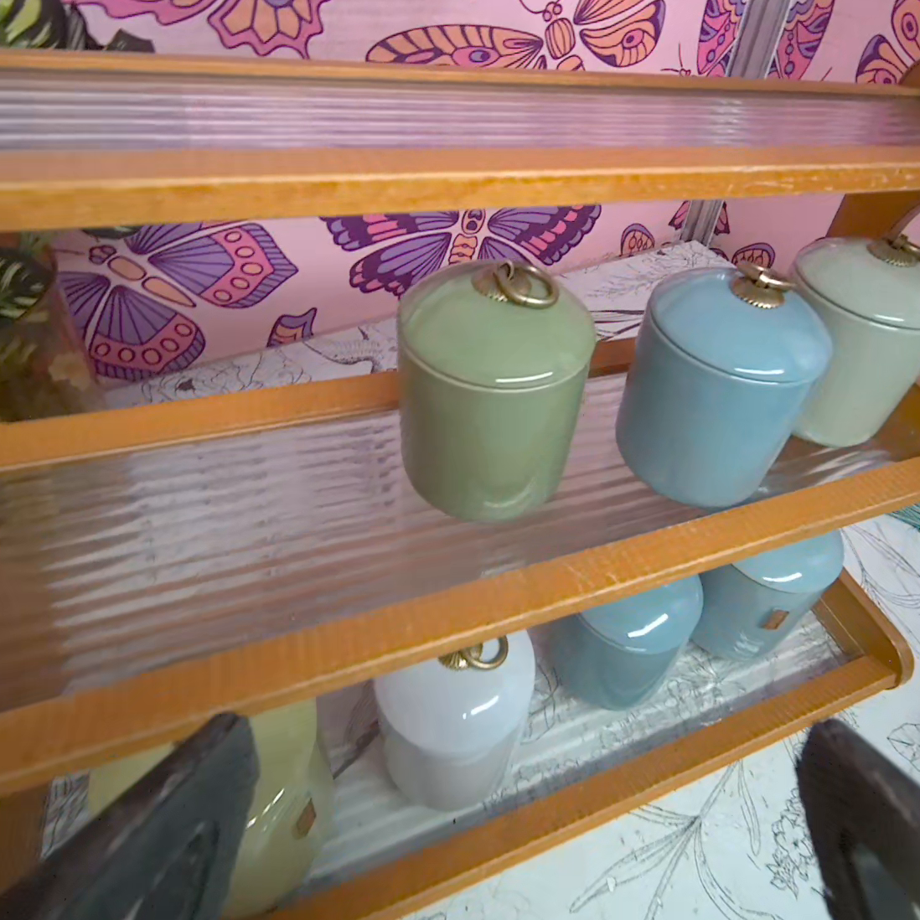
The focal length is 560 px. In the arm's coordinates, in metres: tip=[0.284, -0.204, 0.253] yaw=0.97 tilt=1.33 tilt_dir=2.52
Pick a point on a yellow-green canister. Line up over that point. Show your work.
Yellow-green canister: pixel (282, 808)
Going straight down, the gripper lands: below the picture
Error right in the picture ≈ -0.076 m
Error up in the picture ≈ 0.034 m
Picture right, in the arm's axes = (cos(yaw), sin(yaw)) = (cos(0.97), sin(0.97)) = (0.565, 0.825)
Picture up, in the arm's axes = (-sin(yaw), cos(yaw)) = (-0.825, 0.565)
Move = error right × picture right + error up × picture up = -0.076 × (0.565, 0.825) + 0.034 × (-0.825, 0.565) = (-0.071, -0.043) m
Target = tip + move = (0.284, -0.204) + (-0.071, -0.043) = (0.213, -0.247) m
Distance to move = √((-0.071)² + (-0.043)²) = 0.083 m
Lined up already (within 0.02 m)? 0.083 ≥ 0.02, so no
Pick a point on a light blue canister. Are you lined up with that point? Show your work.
Light blue canister: pixel (721, 390)
Going straight down, the gripper lands: below the picture
Error right in the picture ≈ 0.075 m
Error up in the picture ≈ 0.134 m
Picture right, in the arm's axes = (cos(yaw), sin(yaw)) = (cos(0.97), sin(0.97)) = (0.565, 0.825)
Picture up, in the arm's axes = (-sin(yaw), cos(yaw)) = (-0.825, 0.565)
Move = error right × picture right + error up × picture up = 0.075 × (0.565, 0.825) + 0.134 × (-0.825, 0.565) = (-0.068, 0.138) m
Target = tip + move = (0.284, -0.204) + (-0.068, 0.138) = (0.216, -0.066) m
Distance to move = √((-0.068)² + 0.138²) = 0.154 m
Lined up (within 0.02 m)? 0.154 ≥ 0.02, so no
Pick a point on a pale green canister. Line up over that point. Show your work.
Pale green canister: pixel (876, 346)
Going straight down, the gripper lands: below the picture
Error right in the picture ≈ 0.162 m
Error up in the picture ≈ 0.180 m
Picture right, in the arm's axes = (cos(yaw), sin(yaw)) = (cos(0.97), sin(0.97)) = (0.565, 0.825)
Picture up, in the arm's axes = (-sin(yaw), cos(yaw)) = (-0.825, 0.565)
Move = error right × picture right + error up × picture up = 0.162 × (0.565, 0.825) + 0.180 × (-0.825, 0.565) = (-0.057, 0.235) m
Target = tip + move = (0.284, -0.204) + (-0.057, 0.235) = (0.227, 0.031) m
Distance to move = √((-0.057)² + 0.235²) = 0.242 m
Lined up already (within 0.02 m)? 0.242 ≥ 0.02, so no
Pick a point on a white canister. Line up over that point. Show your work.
White canister: pixel (455, 729)
Going straight down, the gripper lands: below the picture
Error right in the picture ≈ -0.016 m
Error up in the picture ≈ 0.066 m
Picture right, in the arm's axes = (cos(yaw), sin(yaw)) = (cos(0.97), sin(0.97)) = (0.565, 0.825)
Picture up, in the arm's axes = (-sin(yaw), cos(yaw)) = (-0.825, 0.565)
Move = error right × picture right + error up × picture up = -0.016 × (0.565, 0.825) + 0.066 × (-0.825, 0.565) = (-0.063, 0.024) m
Target = tip + move = (0.284, -0.204) + (-0.063, 0.024) = (0.221, -0.180) m
Distance to move = √((-0.063)² + 0.024²) = 0.067 m
Lined up already (within 0.02 m)? 0.067 ≥ 0.02, so no
